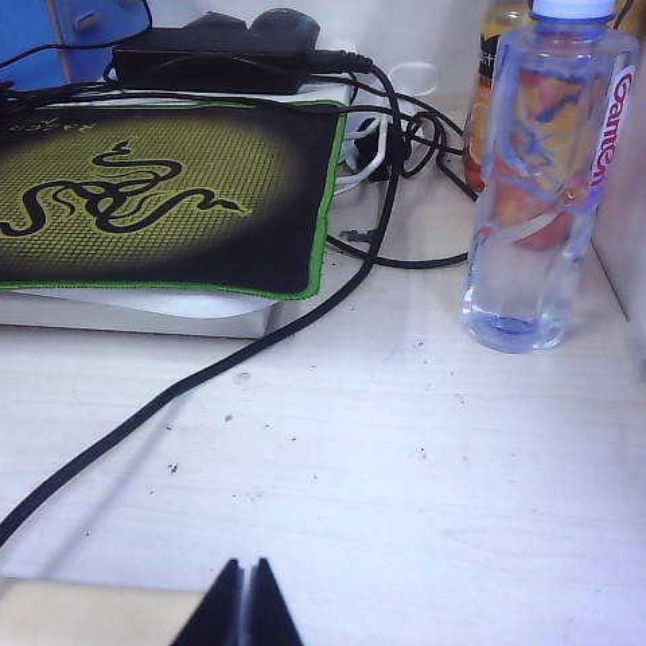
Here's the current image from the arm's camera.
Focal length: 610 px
<question>In which lateral direction, left or right, does the bottle @ [563, 80] sit relative to the gripper?</question>
<answer>right</answer>
<question>what's the forward distance to the bottle @ [563, 80] from the fingertips along the gripper's axis
In centimeters, please. A rough figure will do.</question>
<answer>21 centimeters</answer>
<question>In the camera on the hand, the bottle @ [563, 80] is how much up or down from the gripper center line in centimeters? A rough figure will do.</question>
<answer>up 3 centimeters</answer>
